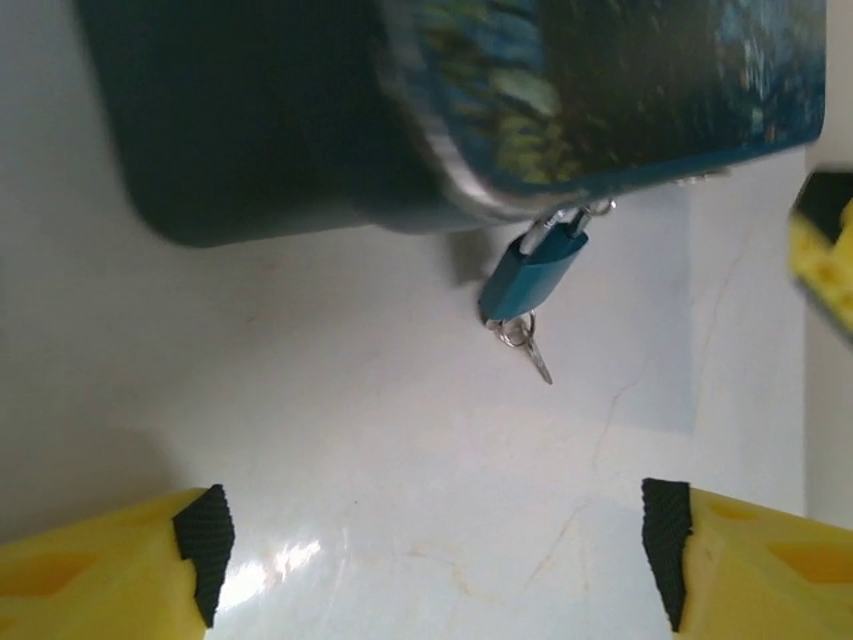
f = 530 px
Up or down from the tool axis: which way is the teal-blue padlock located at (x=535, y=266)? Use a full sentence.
For pointing at the teal-blue padlock located at (x=535, y=266), the required vertical shift in the end effector's frame is up.
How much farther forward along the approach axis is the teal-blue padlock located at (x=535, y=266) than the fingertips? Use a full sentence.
For the fingertips to be even with the teal-blue padlock located at (x=535, y=266), the arm must advance 0.054 meters.
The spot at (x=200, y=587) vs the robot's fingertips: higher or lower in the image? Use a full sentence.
In the image, the spot at (x=200, y=587) appears lower than the robot's fingertips.
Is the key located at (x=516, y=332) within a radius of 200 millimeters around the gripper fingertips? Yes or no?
yes
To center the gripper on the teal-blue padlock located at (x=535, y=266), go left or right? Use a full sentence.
To reach the teal-blue padlock located at (x=535, y=266), the hand has to go right.
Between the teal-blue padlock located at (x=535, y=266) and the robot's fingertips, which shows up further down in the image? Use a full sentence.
In the image, the robot's fingertips appear further down.
